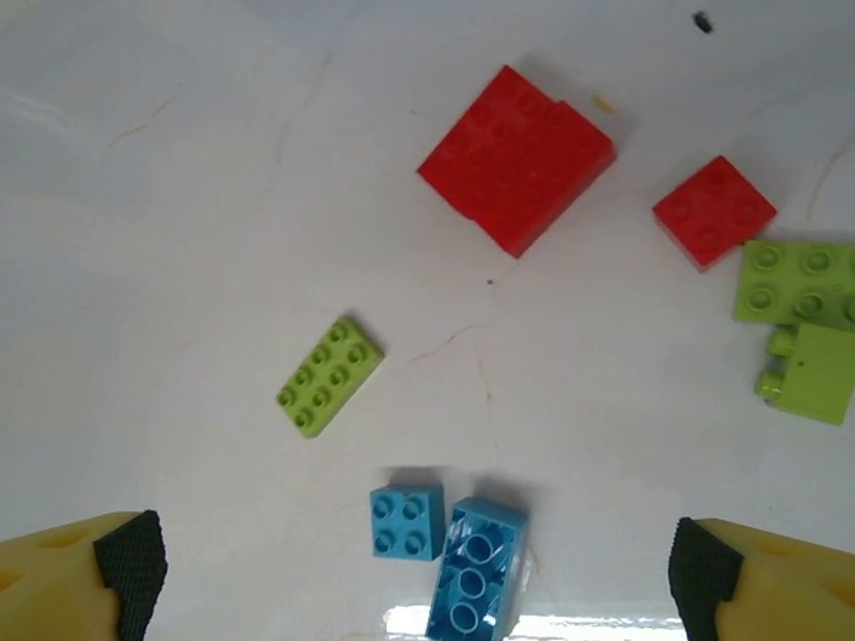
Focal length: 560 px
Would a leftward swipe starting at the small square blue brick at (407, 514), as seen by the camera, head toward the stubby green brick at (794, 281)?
no
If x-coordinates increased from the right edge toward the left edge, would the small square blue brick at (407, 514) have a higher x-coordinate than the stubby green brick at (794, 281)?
yes
